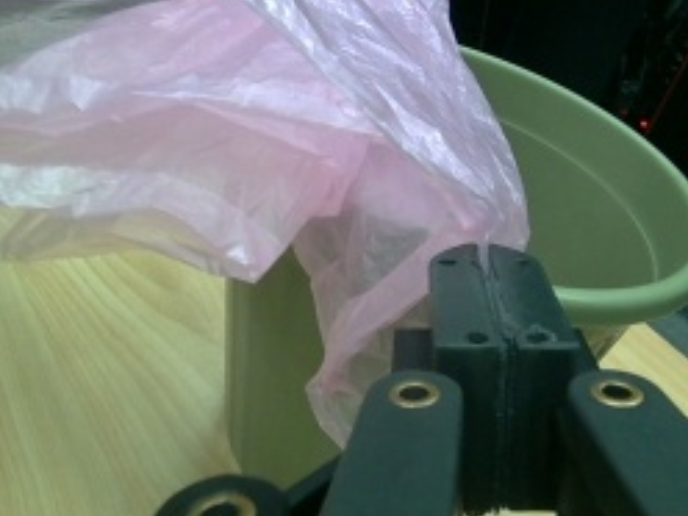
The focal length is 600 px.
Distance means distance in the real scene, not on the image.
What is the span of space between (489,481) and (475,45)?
1.647m

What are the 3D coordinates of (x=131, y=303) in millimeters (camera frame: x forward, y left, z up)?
(404, 132, -29)

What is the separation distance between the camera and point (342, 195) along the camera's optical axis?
12.5cm

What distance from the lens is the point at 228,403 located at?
12.78 inches

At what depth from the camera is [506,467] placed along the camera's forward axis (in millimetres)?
78

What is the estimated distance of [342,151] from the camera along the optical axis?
0.121 meters

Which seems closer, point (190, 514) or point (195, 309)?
point (190, 514)

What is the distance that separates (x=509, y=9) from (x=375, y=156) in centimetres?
161.7

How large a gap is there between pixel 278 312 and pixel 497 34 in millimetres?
1557

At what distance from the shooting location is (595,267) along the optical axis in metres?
0.307

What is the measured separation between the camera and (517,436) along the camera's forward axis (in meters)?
0.076

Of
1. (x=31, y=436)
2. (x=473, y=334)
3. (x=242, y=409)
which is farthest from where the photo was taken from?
(x=31, y=436)

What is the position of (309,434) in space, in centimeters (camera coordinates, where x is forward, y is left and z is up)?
(25.2, 1.3, -7.2)

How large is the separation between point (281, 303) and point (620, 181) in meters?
0.191

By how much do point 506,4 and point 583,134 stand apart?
138.7cm

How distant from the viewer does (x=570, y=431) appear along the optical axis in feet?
0.214

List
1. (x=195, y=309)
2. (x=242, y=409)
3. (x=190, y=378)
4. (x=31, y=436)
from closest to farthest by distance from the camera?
(x=242, y=409) → (x=31, y=436) → (x=190, y=378) → (x=195, y=309)

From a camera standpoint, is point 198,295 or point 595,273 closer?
point 595,273

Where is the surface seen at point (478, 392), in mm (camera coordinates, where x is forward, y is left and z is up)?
(77, -18, -17)

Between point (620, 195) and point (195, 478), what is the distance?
26.4 centimetres

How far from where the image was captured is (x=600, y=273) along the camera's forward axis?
0.302m

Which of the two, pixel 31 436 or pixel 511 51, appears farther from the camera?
pixel 511 51

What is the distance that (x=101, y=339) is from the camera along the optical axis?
378 mm
